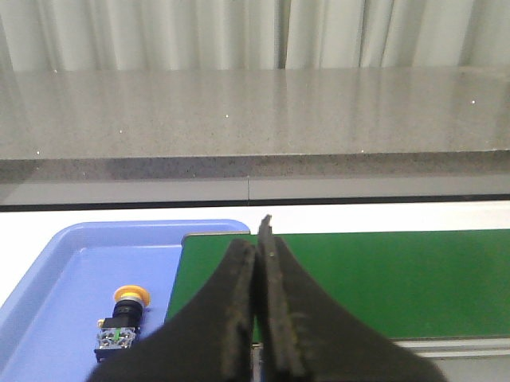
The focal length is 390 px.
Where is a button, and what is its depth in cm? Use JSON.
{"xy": [122, 321], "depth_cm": 38.2}
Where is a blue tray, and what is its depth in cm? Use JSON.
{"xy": [48, 287], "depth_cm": 45.7}
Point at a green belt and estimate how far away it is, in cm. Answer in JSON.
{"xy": [382, 278], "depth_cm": 38.8}
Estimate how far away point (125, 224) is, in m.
0.53
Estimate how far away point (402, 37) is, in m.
1.07
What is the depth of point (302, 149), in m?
0.60
